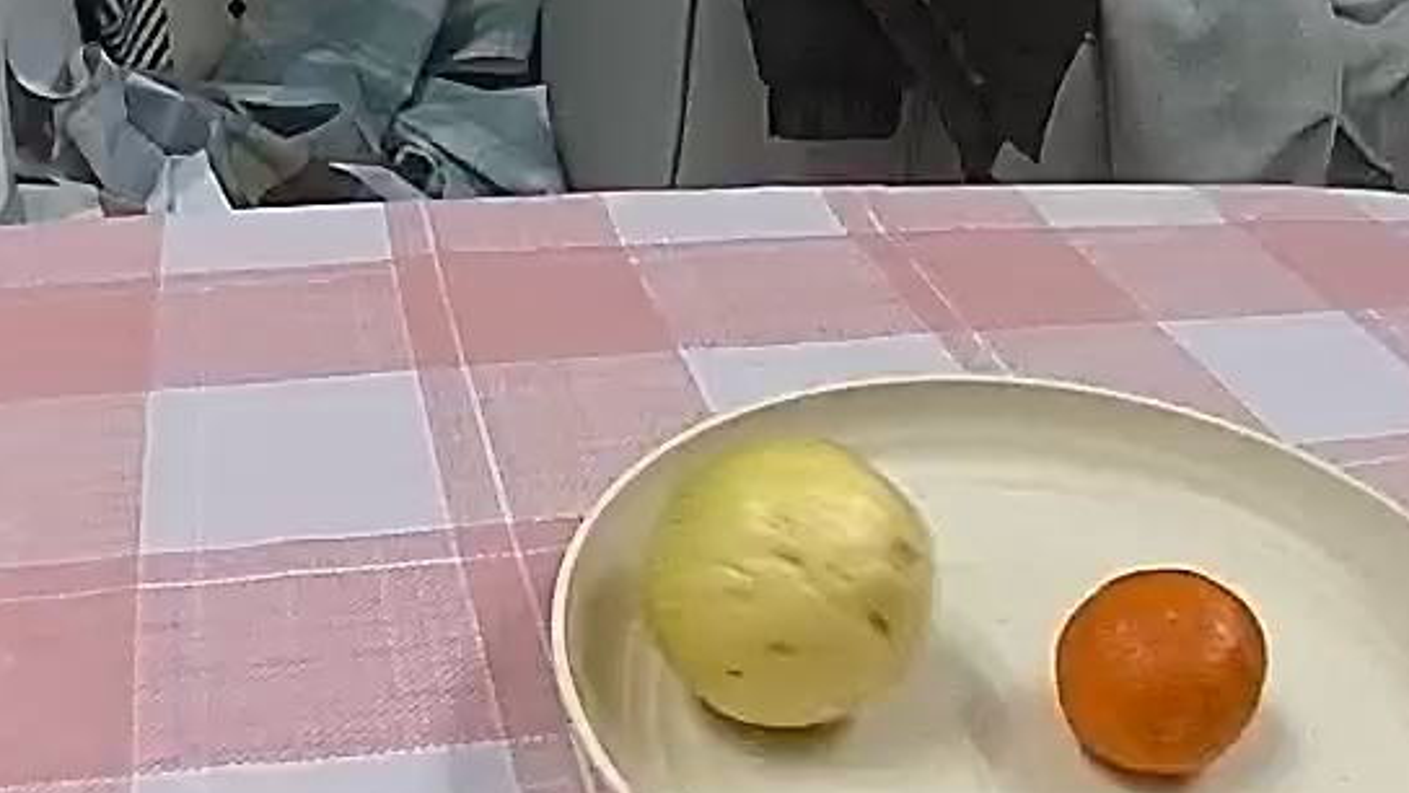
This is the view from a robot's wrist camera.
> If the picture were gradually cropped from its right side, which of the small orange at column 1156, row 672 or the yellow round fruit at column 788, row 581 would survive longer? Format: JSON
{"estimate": "the yellow round fruit"}
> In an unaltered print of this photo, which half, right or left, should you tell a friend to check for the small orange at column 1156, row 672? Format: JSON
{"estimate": "right"}
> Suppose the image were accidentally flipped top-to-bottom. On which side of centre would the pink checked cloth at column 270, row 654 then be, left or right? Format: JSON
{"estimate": "left"}
